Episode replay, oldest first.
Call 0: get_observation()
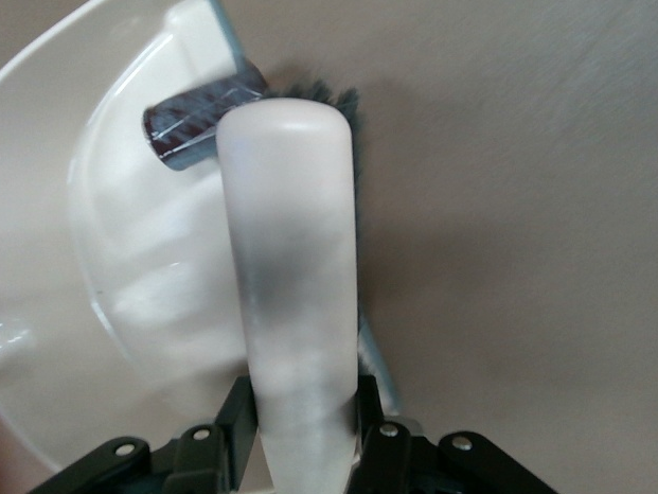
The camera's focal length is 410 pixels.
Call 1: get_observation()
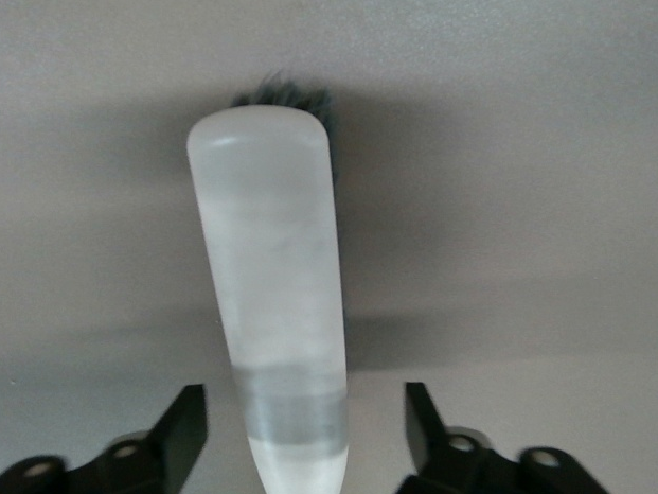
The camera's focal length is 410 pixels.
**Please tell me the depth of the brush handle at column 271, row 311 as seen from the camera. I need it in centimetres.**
13.2 cm

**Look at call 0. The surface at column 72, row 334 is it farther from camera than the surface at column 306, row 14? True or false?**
True

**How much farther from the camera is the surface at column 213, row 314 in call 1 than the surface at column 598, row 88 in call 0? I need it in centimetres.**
3.9 cm

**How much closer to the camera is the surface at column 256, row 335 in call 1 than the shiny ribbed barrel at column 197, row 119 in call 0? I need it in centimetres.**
4.8 cm

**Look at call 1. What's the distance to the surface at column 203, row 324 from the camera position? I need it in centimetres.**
18.2 cm

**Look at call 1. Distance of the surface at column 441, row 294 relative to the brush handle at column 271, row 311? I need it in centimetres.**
7.5 cm

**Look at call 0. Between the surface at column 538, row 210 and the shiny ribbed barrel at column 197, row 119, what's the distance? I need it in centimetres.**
14.8 cm

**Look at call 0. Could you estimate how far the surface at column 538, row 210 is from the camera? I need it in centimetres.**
15.5 cm

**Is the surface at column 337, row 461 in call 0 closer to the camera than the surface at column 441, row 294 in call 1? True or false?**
True

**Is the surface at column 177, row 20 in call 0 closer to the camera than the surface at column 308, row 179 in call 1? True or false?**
False

